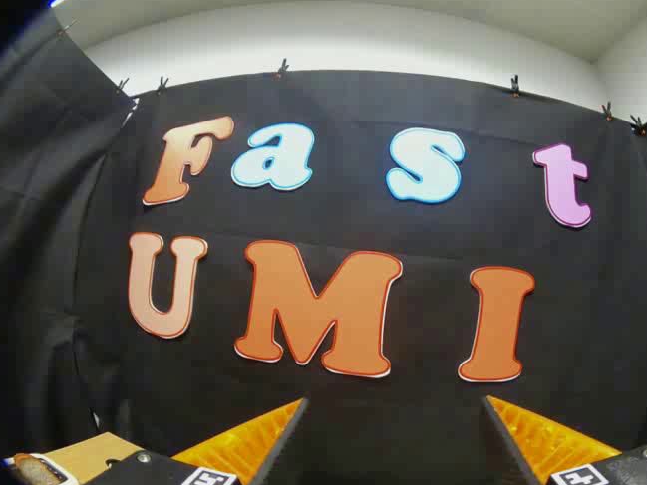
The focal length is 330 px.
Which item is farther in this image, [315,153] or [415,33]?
[415,33]

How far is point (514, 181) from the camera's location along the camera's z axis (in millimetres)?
769

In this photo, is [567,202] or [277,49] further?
[277,49]

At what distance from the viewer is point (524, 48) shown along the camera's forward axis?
144.8cm

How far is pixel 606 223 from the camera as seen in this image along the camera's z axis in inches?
26.56

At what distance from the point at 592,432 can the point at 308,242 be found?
945 mm

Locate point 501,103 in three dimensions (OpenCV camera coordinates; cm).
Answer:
(56.6, -56.8, 90.0)

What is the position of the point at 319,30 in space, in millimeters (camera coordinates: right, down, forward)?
(-125, -1455, 1572)

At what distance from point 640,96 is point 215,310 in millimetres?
2351

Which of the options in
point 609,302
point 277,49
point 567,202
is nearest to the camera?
point 609,302

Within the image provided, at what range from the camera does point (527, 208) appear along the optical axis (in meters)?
0.733

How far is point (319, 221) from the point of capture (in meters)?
0.822

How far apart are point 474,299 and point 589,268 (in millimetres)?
353

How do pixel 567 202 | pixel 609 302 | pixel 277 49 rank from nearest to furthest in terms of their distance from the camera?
pixel 609 302
pixel 567 202
pixel 277 49

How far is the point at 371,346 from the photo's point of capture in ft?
2.225

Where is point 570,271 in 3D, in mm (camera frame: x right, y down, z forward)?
(613, 73, 648)

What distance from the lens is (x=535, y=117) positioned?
860 mm

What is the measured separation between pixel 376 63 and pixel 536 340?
1570mm

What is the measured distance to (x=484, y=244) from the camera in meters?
0.720

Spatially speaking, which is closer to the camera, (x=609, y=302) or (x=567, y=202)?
(x=609, y=302)

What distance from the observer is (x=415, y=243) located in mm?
753

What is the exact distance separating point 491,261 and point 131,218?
1111mm

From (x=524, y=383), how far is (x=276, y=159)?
948mm
